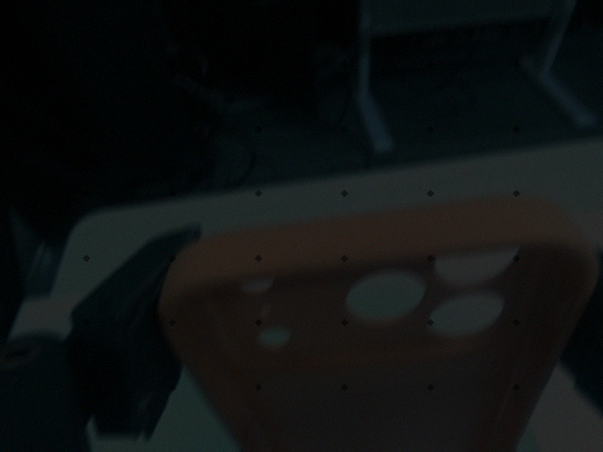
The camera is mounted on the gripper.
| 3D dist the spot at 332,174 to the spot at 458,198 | 102 cm |
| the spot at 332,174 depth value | 135 cm |
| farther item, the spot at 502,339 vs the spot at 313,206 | the spot at 313,206 |
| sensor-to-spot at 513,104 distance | 148 cm |
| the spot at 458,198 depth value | 34 cm |
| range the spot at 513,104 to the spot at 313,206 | 144 cm |
